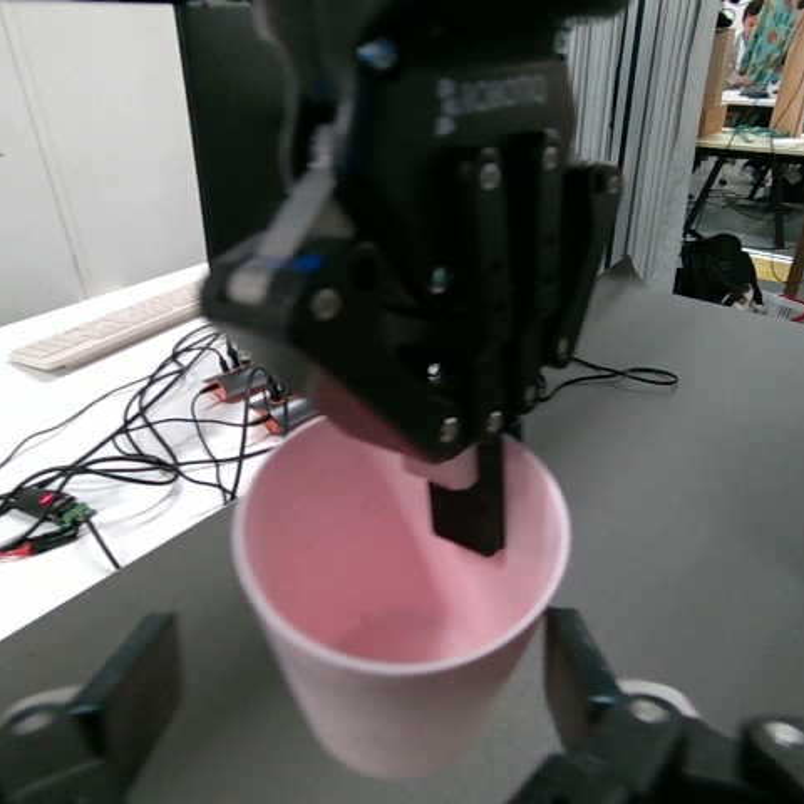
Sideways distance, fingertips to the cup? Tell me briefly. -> 0.9 cm right to line up with the cup.
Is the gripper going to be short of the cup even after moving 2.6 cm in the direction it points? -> Yes.
